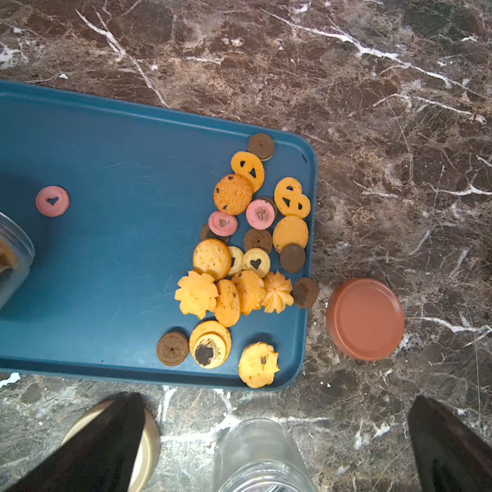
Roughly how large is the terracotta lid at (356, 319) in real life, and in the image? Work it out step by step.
Actual size ≈ 8.5 cm
Edge pixels: (326, 319), (404, 319)
Size in the image = 404 - 326 = 78 px
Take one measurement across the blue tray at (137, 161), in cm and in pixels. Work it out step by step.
Actual size ≈ 27.4 cm
Edge pixels: (108, 378), (132, 103)
Size in the image = sqrt((132 - 108)^2 + (378 - 103)^2) = 276 px
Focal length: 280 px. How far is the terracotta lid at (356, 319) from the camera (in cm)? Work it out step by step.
Distance from the camera = focal length * actual size / size in the image = 280 * 8.5 / 78 = 30.5 cm
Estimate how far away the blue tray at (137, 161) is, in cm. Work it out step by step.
Distance from the camera = focal length * actual size / size in the image = 280 * 27.4 / 276 = 27.8 cm
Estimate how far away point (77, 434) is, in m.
0.07
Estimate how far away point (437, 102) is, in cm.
38.5
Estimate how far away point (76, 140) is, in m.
0.30
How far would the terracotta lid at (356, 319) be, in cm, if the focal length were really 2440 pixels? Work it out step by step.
Distance from the camera = focal length * actual size / size in the image = 2440 * 8.5 / 78 = 265.9 cm
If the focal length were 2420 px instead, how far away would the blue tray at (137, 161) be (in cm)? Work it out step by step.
Distance from the camera = focal length * actual size / size in the image = 2420 * 27.4 / 276 = 240.2 cm
